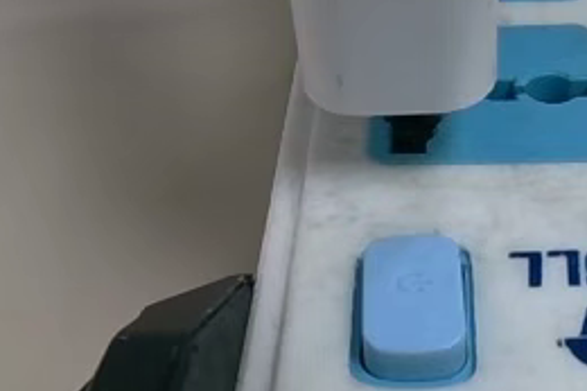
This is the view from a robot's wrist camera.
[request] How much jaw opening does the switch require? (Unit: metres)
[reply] 0.012
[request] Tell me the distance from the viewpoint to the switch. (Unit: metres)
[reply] 0.091
